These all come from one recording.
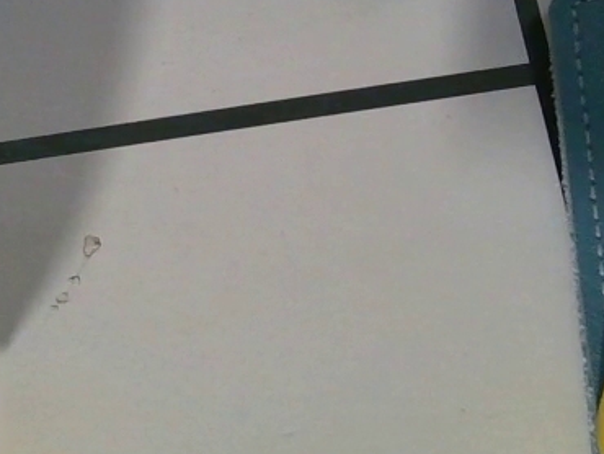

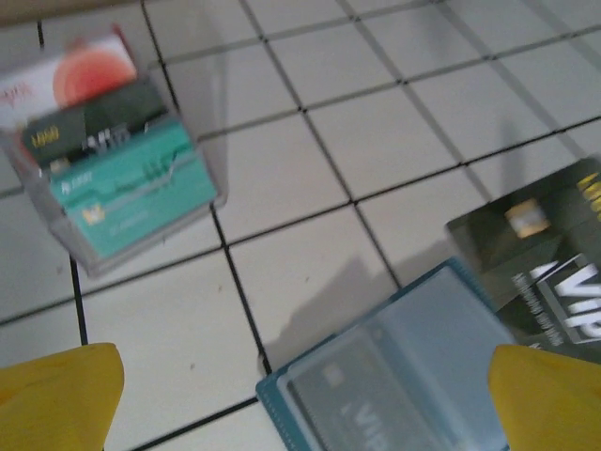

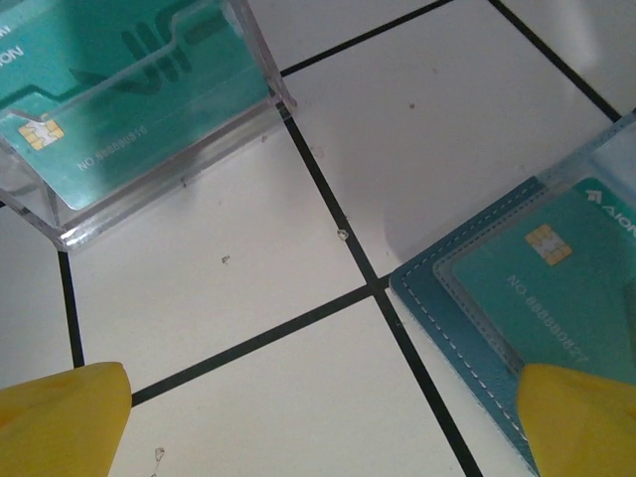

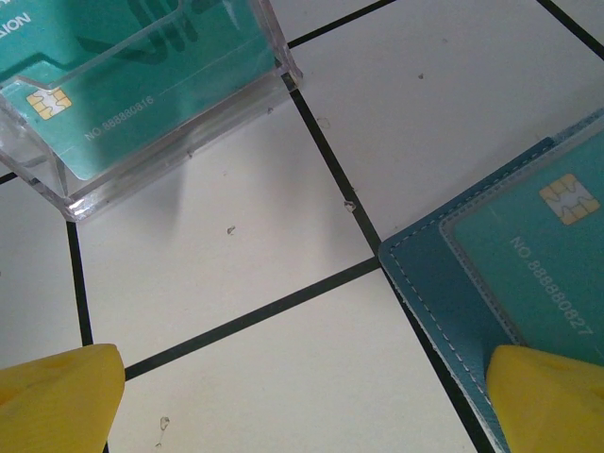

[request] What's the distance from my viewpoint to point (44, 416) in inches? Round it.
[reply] 3
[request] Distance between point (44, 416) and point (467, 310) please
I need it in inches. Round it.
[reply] 4
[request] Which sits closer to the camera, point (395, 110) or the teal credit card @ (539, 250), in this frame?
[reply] teal credit card @ (539, 250)
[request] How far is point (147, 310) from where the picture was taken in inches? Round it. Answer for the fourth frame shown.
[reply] 5
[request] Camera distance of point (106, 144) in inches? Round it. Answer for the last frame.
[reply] 5
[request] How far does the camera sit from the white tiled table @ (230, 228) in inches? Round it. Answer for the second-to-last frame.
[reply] 6
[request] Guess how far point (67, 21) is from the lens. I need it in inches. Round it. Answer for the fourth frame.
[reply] 5
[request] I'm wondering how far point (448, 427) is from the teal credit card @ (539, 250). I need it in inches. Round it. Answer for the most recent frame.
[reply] 2
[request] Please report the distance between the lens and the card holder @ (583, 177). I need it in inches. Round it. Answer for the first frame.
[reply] 4
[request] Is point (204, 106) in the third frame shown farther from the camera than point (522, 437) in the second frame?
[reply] yes
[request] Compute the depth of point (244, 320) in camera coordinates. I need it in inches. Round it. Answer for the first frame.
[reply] 4
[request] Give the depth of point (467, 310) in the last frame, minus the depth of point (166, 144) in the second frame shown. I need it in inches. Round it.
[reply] -6
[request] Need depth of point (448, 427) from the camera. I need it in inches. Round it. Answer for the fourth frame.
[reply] 4
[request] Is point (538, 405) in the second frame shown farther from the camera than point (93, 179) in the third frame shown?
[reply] no
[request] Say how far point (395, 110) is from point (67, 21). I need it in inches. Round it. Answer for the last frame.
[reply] 4
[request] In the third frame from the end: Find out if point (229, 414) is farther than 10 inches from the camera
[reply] no
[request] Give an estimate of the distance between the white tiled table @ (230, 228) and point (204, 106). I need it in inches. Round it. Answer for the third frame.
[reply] 2
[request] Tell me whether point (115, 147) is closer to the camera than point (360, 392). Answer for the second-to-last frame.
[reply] no
